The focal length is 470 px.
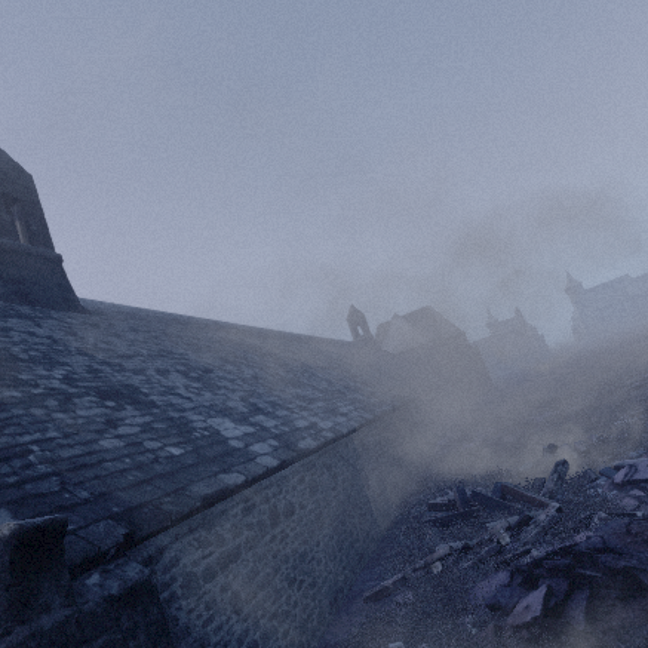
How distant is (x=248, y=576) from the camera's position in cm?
634

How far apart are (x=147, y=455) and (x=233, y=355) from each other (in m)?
9.02

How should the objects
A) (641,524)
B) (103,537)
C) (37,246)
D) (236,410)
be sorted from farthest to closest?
1. (37,246)
2. (236,410)
3. (641,524)
4. (103,537)

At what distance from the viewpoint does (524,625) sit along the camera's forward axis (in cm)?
454

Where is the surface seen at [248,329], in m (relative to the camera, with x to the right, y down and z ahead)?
(-3.58, 0.46, 24.15)

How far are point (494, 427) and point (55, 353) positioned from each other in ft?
57.5

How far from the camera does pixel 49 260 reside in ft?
43.9

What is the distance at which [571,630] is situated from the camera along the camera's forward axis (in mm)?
4365

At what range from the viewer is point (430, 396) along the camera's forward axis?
29018 millimetres

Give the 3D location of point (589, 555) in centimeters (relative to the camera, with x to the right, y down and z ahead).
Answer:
(322, 282, 518)

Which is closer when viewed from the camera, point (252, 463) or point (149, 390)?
point (252, 463)

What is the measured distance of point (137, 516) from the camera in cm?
506

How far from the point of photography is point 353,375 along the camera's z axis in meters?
21.9

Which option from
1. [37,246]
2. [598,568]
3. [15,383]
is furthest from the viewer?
[37,246]

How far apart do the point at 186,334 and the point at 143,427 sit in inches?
364

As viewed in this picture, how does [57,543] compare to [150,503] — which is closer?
[57,543]

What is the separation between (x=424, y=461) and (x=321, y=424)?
1038cm

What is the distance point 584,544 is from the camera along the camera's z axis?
19.0ft

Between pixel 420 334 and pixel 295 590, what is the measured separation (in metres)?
46.2

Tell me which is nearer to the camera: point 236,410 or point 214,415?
point 214,415

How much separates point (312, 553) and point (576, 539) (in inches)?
172

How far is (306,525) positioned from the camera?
8305 mm

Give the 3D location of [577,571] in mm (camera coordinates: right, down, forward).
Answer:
(2880, 2828, 4859)
